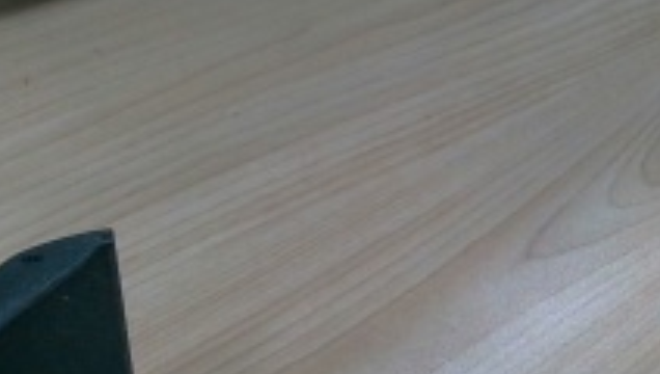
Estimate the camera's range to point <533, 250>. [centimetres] The camera is 15.2 cm from point <533, 250>.
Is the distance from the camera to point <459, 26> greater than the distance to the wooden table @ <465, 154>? yes
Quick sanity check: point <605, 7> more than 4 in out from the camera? yes
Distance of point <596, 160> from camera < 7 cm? no
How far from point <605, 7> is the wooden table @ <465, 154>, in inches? About 3.9 in, straight-line.
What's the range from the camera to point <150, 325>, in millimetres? About 141 mm from the camera.
